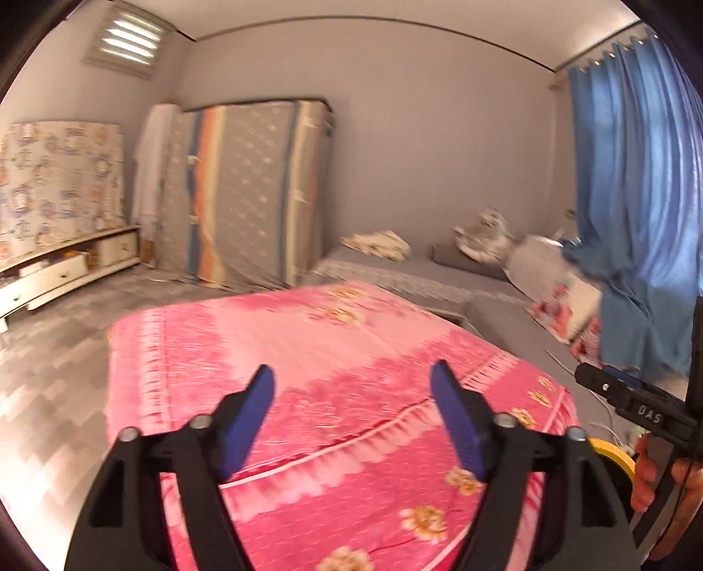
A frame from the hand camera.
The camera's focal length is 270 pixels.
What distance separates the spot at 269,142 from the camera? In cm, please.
The spot at 269,142 sits about 182.3 centimeters away.

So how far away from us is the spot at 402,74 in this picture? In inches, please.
It's about 75.5 inches away.

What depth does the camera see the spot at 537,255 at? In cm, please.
Estimated at 181.4 centimeters.

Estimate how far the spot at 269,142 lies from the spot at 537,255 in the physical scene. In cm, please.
That's roughly 234.1 centimeters.

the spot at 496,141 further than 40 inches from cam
Yes.

